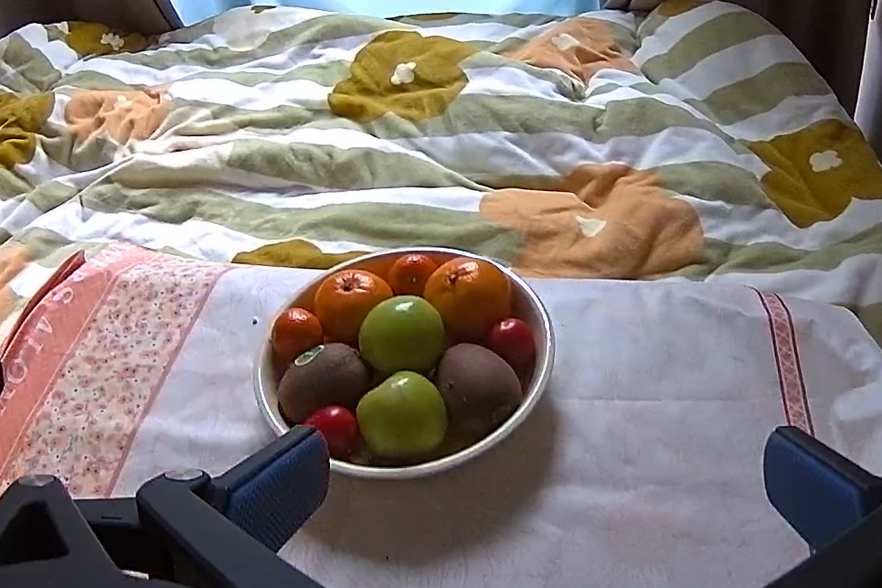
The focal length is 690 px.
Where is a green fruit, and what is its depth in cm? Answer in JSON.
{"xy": [401, 417], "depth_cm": 38.1}
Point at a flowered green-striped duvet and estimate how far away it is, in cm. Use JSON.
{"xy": [675, 140], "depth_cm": 95.2}
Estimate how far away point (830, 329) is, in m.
0.471
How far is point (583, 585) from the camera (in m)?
0.348
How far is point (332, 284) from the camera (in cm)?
46.2
